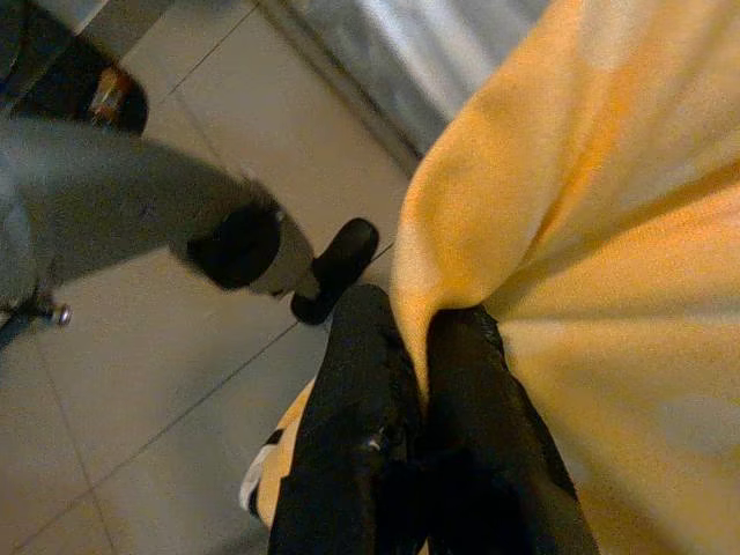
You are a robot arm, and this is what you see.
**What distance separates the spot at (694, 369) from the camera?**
7.2 cm

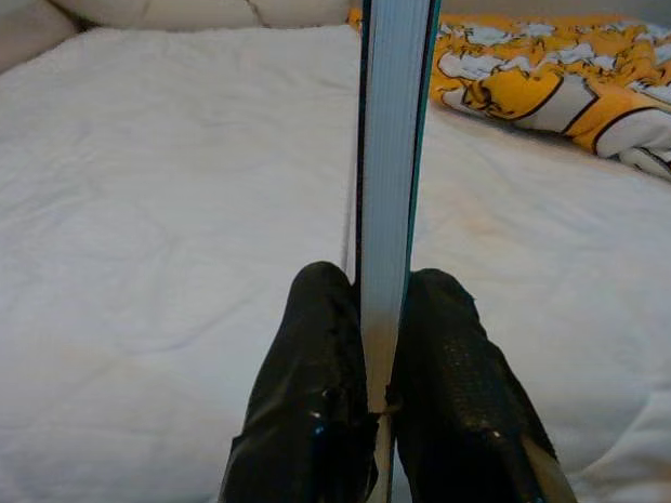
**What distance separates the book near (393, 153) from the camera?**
6.7 cm

